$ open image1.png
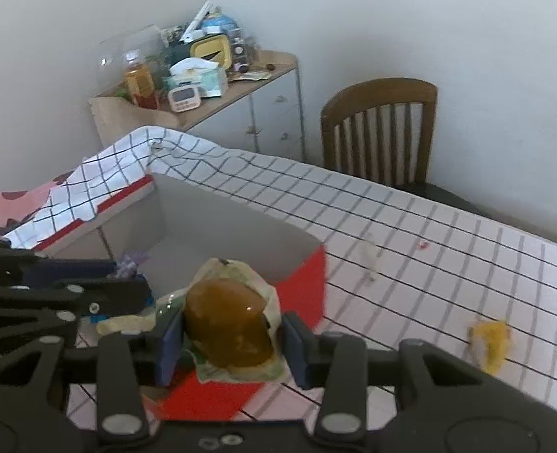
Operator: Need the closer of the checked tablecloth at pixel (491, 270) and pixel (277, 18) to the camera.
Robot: The checked tablecloth at pixel (491, 270).
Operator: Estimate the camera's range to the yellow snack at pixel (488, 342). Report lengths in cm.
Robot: 32.2 centimetres.
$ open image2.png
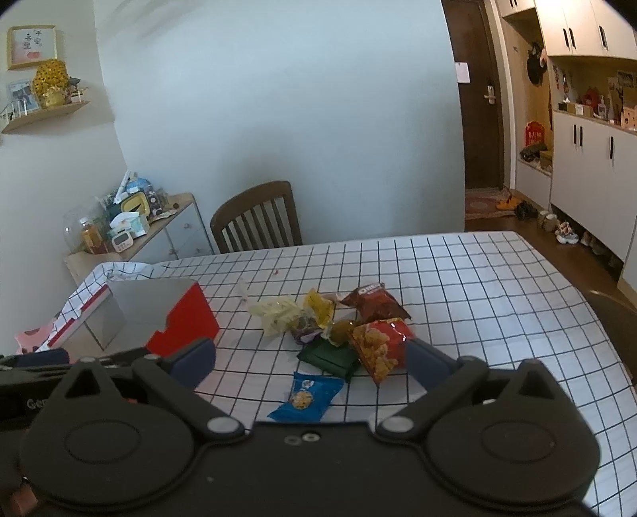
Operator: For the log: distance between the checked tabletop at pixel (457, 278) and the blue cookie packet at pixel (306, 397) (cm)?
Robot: 35.2 centimetres.
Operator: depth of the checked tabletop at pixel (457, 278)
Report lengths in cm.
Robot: 50.0 centimetres.
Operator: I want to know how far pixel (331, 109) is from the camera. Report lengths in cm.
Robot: 109.0 centimetres.
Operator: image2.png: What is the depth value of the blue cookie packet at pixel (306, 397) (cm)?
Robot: 32.3 centimetres.
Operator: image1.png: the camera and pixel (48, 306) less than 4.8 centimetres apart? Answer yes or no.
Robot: No.
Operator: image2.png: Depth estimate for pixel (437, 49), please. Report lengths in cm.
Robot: 88.1 centimetres.
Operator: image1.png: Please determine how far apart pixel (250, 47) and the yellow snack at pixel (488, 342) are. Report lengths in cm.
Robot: 117.0 centimetres.
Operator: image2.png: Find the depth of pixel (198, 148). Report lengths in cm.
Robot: 121.4 centimetres.
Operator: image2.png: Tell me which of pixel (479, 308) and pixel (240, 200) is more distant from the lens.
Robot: Pixel (240, 200).
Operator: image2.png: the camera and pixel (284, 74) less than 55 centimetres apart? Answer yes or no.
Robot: No.
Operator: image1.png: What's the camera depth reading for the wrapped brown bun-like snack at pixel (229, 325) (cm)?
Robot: 12.7 centimetres.
